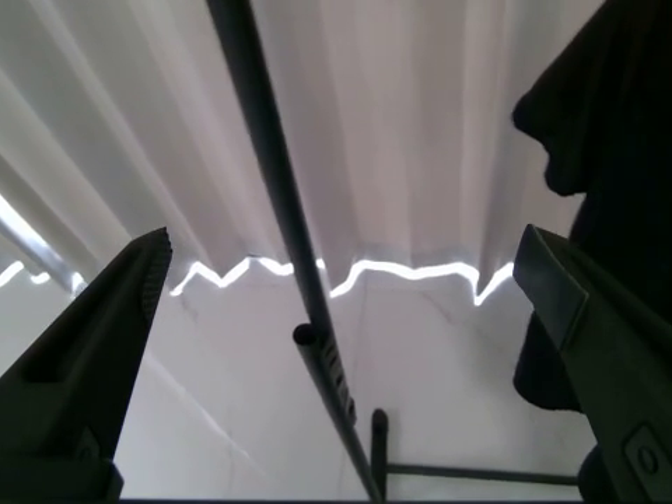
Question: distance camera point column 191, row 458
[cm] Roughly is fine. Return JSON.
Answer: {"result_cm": 110}

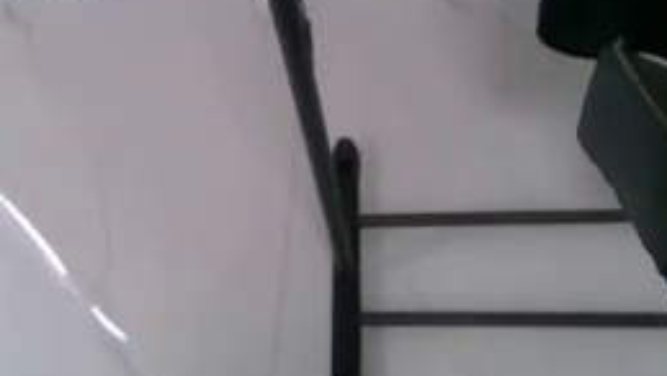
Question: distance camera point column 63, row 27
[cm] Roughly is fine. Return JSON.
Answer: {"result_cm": 142}

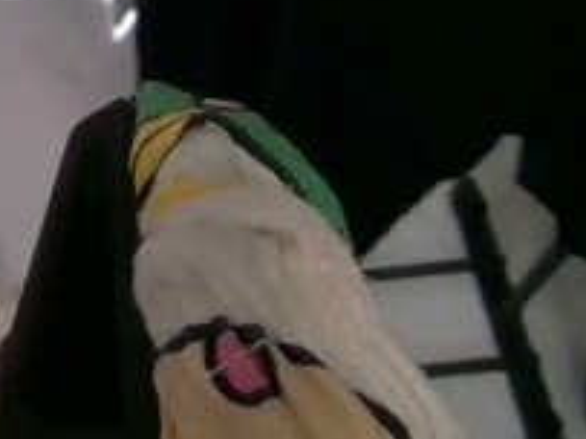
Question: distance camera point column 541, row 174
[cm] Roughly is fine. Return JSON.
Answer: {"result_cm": 66}

